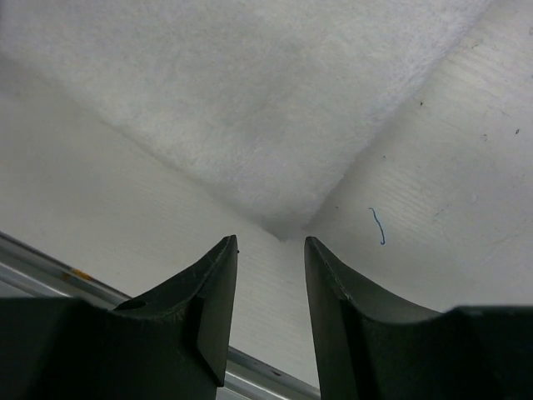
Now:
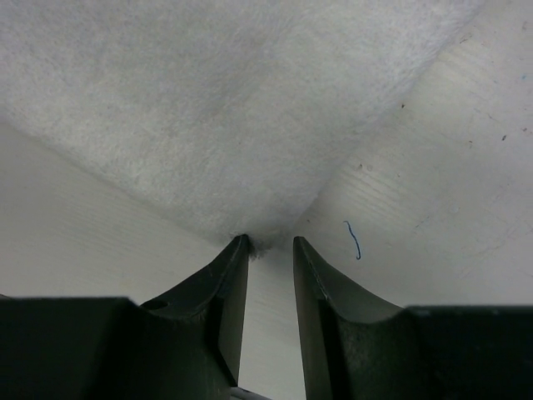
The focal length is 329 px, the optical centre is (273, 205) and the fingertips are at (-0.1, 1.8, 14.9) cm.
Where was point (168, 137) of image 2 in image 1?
[225, 127]
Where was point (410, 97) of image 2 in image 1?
[428, 96]
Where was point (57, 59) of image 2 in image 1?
[143, 64]
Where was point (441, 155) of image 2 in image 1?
[458, 147]
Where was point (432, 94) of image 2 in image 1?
[448, 92]
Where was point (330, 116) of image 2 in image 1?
[354, 105]
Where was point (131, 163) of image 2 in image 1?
[191, 147]
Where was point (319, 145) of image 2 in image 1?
[344, 130]
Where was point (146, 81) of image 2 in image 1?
[210, 81]
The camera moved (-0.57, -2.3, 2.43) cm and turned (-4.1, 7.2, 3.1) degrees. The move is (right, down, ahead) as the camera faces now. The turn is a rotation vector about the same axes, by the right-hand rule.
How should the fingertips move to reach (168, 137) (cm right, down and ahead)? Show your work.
Match in image 1: (225, 127)
Lens distortion: small
Corrected for the turn = (225, 127) rotated by (4.1, -7.2, -3.1) degrees = (175, 103)
Parallax in y = 103 − 137 = -34 px
Pixels from centre = 103 − 205 = -102 px
Depth = (focal length × move down − pixels from centre × move ahead) / parallax = (329 × (-2.3) − (-102) × 2.43) / (-34) = (-756.7 − (-247.86)) / (-34) = -508.84 / (-34) = 15.0 cm
Right of the camera = (x − centre x) × depth / focal length = (168 − 273) × 15.0 / 329 = -4.8 cm
Down from the camera = (y − centre y) × depth / focal length = (137 − 205) × 15.0 / 329 = -3.1 cm
From the fingertips = (right, down, depth) − fingertips = (-4.8, -3.1, 15.0) − (-0.1, 1.8, 14.9) = (-4.7, -4.9, 0.1) cm
If I closed now, would that point be between the fingertips? no
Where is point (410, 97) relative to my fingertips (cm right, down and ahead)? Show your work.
Match in image 1: (428, 96)
Lens distortion: small
Corrected for the turn = (428, 96) rotated by (4.1, -7.2, -3.1) degrees = (377, 68)
Parallax in x = 377 − 410 = -33 px
Pixels from centre = 377 − 273 = 104 px
Depth = (focal length × move right − pixels from centre × move ahead) / parallax = (329 × (-0.57) − 104 × 2.43) / (-33) = (-187.53 − 252.72) / (-33) = -440.25 / (-33) = 13.3 cm
Right of the camera = (x − centre x) × depth / focal length = (410 − 273) × 13.3 / 329 = 5.5 cm
Down from the camera = (y − centre y) × depth / focal length = (97 − 205) × 13.3 / 329 = -4.4 cm
From the fingertips = (right, down, depth) − fingertips = (5.5, -4.4, 13.3) − (-0.1, 1.8, 14.9) = (5.6, -6.2, -1.6) cm
If I closed now, would that point be between the fingertips? no
